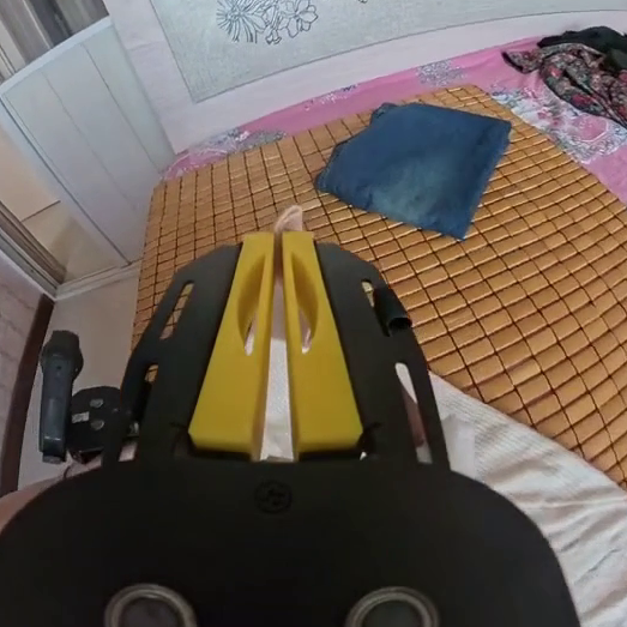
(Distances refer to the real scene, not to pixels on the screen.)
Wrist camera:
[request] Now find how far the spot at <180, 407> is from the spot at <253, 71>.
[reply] ~77.5 cm.
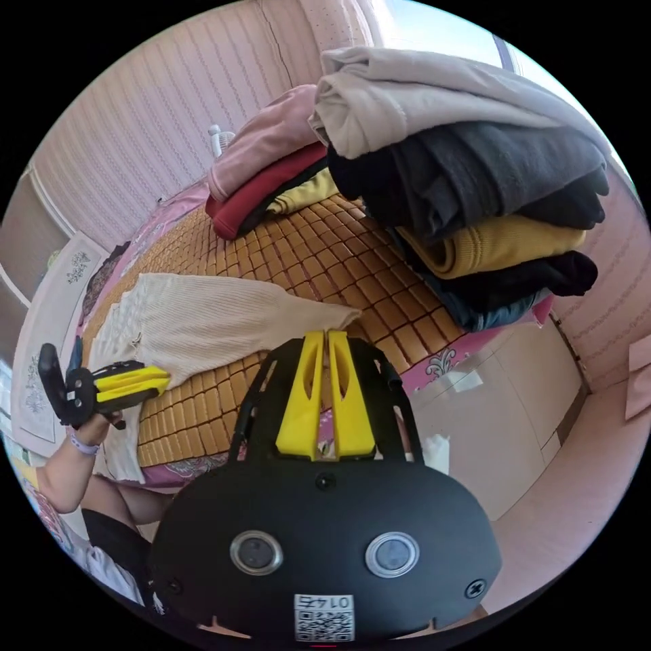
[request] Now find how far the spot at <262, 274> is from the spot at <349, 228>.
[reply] ~15.2 cm.
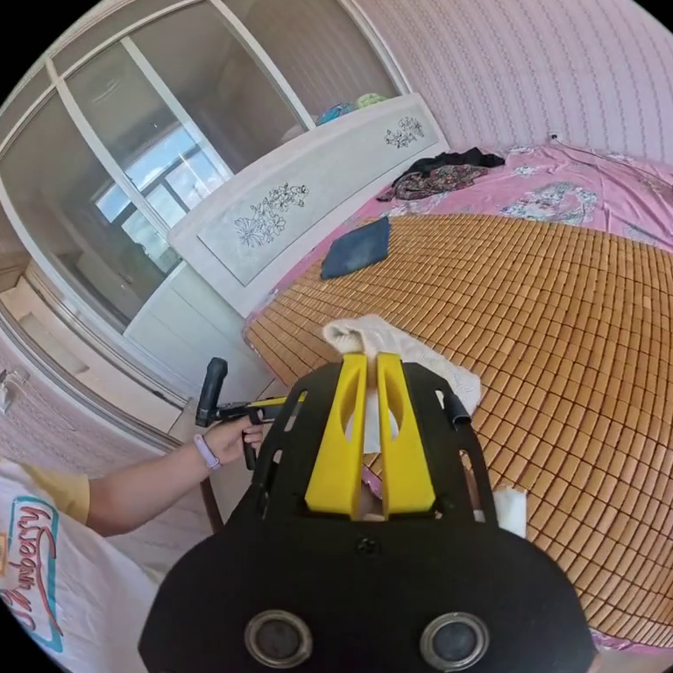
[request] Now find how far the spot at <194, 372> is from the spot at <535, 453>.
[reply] ~145.6 cm.
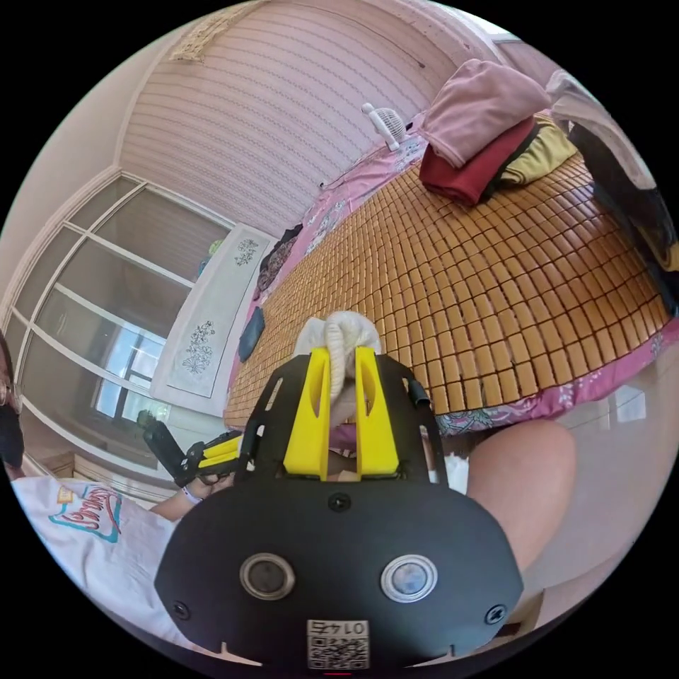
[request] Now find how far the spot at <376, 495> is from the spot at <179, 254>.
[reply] ~239.2 cm.
